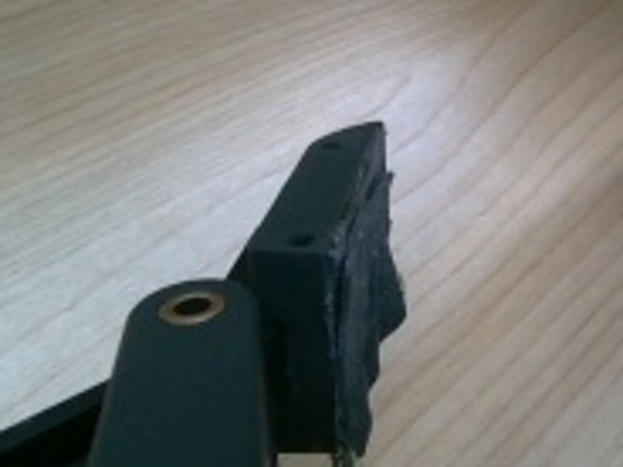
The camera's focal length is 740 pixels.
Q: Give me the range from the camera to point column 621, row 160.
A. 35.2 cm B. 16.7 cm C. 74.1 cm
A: B.
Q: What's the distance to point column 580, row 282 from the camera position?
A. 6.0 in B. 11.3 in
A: A.
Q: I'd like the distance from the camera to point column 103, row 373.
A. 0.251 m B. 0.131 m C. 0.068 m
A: B.
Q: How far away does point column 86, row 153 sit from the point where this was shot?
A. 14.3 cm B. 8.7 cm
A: A.
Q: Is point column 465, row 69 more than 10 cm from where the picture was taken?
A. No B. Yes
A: B.
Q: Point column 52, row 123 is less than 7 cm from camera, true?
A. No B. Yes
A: A.
